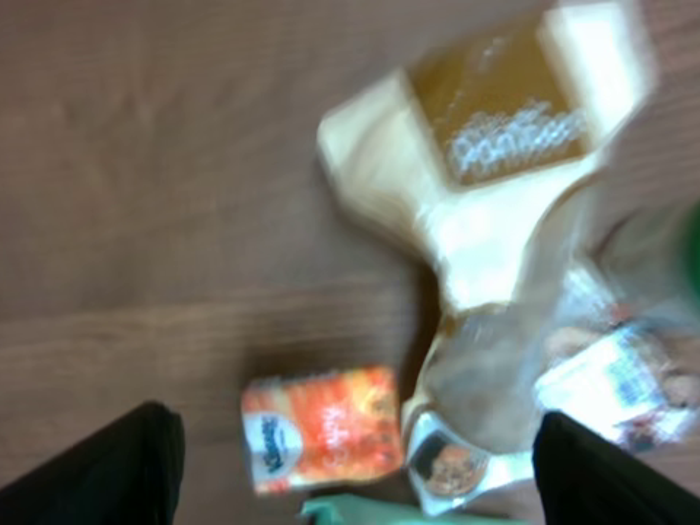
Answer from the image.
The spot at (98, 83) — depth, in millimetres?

276

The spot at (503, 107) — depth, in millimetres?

189

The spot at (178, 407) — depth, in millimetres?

260

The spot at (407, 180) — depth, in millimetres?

186

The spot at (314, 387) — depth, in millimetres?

232

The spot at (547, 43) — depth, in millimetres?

198

